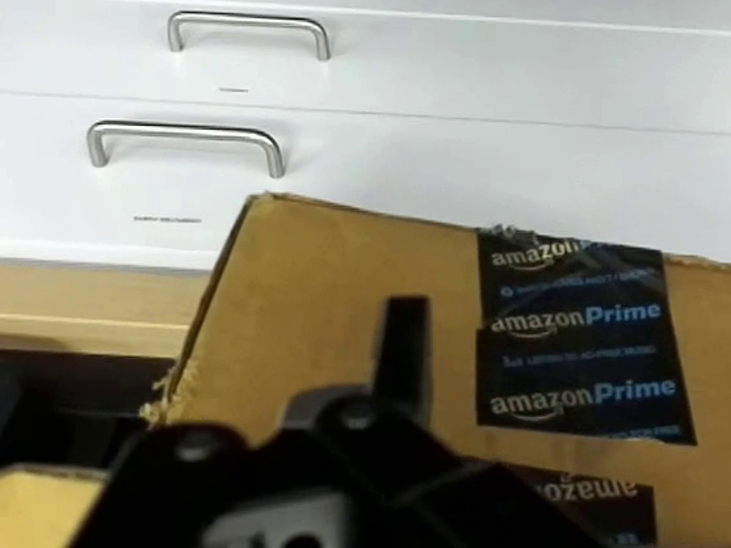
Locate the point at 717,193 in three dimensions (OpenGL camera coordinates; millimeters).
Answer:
(200, 46, -528)

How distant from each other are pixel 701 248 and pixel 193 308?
0.858 feet

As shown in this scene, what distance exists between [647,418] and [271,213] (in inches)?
5.85

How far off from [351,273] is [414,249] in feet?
0.087

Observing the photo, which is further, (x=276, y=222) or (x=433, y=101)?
(x=433, y=101)

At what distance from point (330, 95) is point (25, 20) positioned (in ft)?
0.811

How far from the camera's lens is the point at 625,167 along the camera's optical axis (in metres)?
0.552

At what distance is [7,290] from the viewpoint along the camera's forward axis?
1.645 ft

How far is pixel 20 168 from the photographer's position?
0.576m

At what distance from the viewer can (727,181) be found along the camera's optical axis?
537mm

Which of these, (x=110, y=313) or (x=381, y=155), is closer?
(x=110, y=313)

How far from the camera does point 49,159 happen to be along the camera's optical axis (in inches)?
22.89

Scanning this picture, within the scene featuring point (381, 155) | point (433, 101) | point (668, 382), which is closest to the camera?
point (668, 382)

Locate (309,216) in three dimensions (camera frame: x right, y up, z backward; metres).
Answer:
(-0.020, 0.021, -0.349)

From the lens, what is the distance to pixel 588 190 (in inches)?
21.07

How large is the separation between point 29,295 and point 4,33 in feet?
0.948

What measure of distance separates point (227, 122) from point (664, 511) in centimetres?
40.8

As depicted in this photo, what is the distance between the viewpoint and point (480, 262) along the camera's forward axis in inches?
13.39

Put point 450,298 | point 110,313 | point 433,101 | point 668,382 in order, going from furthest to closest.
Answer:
point 433,101 → point 110,313 → point 450,298 → point 668,382

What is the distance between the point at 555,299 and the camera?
0.330 meters

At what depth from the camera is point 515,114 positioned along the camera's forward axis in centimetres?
60.3

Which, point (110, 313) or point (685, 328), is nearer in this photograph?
point (685, 328)

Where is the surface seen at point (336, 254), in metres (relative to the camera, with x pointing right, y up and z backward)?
(-0.009, 0.007, -0.337)
